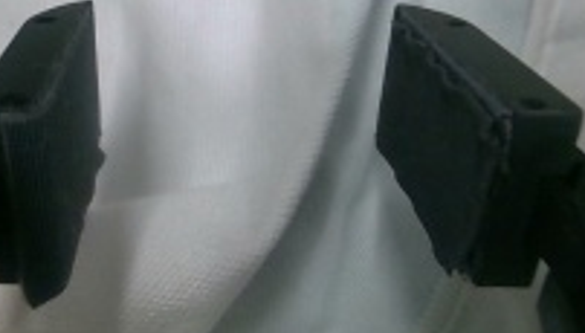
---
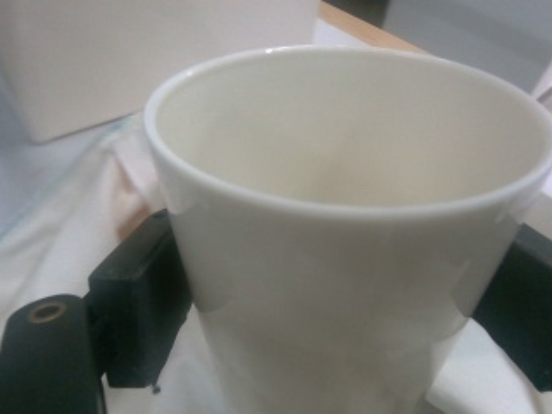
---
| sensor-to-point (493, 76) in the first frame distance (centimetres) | 8.5 |
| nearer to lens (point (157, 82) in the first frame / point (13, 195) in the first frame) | point (13, 195) in the first frame |
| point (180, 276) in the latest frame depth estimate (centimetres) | 8.0 |
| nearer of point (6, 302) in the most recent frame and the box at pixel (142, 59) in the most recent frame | point (6, 302) in the most recent frame |
